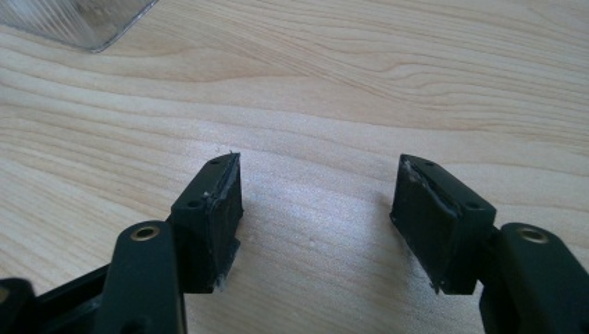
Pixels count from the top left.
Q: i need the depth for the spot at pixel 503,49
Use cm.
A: I'd say 15.1 cm.
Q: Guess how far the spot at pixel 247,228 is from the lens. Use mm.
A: I'd say 106 mm.
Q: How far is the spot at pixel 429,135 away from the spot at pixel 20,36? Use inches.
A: 8.1 in
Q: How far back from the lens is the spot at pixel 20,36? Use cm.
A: Depth: 15.4 cm.
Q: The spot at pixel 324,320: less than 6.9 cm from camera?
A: no
